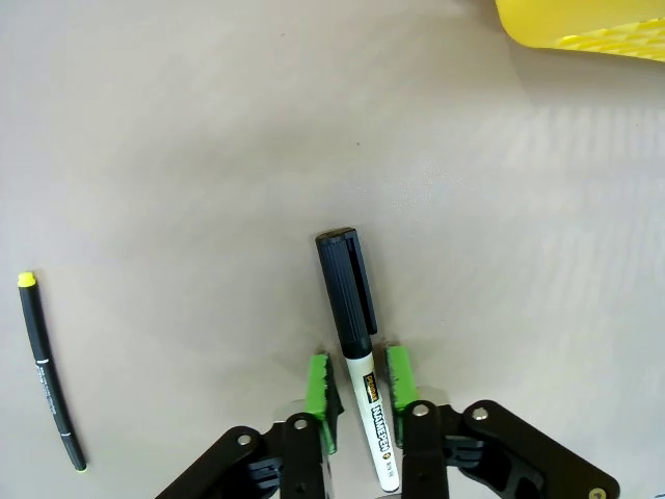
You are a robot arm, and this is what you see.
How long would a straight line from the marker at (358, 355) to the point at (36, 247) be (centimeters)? 16.6 cm
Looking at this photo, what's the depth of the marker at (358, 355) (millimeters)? 148 mm
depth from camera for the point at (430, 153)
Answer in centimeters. 13.8 cm
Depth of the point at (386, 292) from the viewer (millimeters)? 152 mm
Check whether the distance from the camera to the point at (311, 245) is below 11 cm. no
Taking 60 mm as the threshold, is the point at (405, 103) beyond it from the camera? yes
